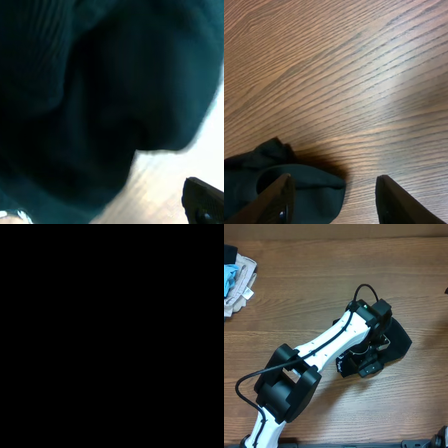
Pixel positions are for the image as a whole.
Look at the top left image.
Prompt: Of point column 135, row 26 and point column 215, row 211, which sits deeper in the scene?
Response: point column 135, row 26

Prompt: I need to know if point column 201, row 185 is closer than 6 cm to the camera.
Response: nope

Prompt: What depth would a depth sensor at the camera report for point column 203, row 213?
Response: roughly 9 cm

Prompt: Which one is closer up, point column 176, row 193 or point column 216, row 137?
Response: point column 216, row 137

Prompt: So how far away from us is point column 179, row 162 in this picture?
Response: roughly 18 cm

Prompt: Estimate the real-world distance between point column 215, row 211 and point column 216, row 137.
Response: roughly 11 cm

